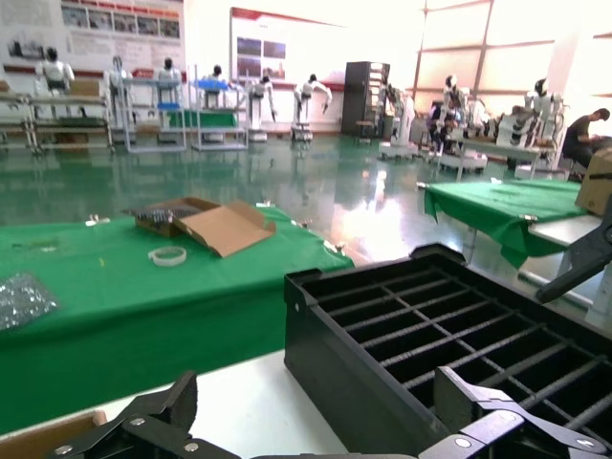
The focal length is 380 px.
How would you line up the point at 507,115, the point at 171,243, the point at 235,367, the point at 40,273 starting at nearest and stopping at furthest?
the point at 235,367
the point at 40,273
the point at 171,243
the point at 507,115

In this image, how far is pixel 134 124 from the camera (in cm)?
637.5

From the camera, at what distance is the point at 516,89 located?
6504 mm

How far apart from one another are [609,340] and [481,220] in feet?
4.169

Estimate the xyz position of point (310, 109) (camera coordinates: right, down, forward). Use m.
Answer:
(0.150, -2.595, 8.233)

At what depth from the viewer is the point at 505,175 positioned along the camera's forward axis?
5787 millimetres

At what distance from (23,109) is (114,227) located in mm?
5852

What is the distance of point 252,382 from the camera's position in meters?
0.572

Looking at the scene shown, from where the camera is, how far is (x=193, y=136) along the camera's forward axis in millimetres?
6756

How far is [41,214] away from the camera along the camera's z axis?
328.5cm

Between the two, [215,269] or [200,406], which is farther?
[215,269]

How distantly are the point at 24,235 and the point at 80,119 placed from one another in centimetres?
551.1

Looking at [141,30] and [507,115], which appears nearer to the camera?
[507,115]

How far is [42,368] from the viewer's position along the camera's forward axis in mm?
712

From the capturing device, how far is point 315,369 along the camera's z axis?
517mm

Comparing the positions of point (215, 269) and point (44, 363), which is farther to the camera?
point (215, 269)

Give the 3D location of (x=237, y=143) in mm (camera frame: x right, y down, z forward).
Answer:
(-1236, -1573, 7048)

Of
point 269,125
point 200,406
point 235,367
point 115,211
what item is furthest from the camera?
point 269,125

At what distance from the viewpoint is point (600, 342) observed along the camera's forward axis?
1.571ft

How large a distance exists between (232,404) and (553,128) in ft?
17.245

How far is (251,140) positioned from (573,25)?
5410 millimetres

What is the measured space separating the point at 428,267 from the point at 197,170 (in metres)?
4.891

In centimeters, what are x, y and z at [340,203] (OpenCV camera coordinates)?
(40.1, -26.3, 403.3)
